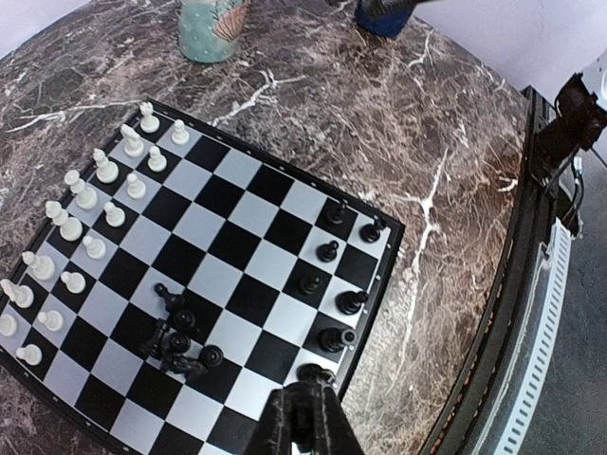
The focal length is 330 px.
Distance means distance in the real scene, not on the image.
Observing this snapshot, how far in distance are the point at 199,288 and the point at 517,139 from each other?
1.647 feet

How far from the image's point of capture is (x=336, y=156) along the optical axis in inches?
12.79

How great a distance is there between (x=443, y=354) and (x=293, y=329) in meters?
0.148

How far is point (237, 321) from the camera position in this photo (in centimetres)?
22.7

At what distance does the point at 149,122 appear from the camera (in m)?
0.267

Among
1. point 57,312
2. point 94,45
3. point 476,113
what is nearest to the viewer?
point 57,312

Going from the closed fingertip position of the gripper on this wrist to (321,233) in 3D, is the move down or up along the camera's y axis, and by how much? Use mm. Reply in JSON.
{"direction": "up", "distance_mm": 50}

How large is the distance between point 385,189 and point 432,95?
20.1 cm

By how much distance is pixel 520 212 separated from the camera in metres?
0.358

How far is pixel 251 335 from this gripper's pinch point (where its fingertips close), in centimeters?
13.9

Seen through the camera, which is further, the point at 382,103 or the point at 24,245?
the point at 382,103

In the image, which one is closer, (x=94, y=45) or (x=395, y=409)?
(x=395, y=409)

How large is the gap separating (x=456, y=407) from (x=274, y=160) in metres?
0.287

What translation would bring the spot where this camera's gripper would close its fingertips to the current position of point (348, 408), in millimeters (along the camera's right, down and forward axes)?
(40, 90, 140)

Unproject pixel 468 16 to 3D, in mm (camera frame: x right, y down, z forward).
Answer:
(349, -429, 497)

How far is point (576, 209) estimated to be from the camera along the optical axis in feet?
1.285

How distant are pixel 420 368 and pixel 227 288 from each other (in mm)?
181

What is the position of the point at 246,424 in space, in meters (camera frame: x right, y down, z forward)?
(-0.035, 0.137, 0.199)

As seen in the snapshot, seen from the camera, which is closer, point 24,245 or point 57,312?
point 57,312

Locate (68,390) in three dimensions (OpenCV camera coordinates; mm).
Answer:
(-166, 118, 178)

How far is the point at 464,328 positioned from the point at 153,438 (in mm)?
287

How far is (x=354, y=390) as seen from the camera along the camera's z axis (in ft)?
0.783

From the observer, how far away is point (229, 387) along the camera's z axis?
0.682 feet

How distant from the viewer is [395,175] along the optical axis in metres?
0.332

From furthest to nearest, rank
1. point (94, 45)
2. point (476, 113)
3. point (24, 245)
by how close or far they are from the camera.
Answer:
point (476, 113), point (94, 45), point (24, 245)

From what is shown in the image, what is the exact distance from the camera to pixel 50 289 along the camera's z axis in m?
0.202

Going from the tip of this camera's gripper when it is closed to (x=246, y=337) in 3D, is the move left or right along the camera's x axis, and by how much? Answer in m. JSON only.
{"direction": "left", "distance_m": 0.038}
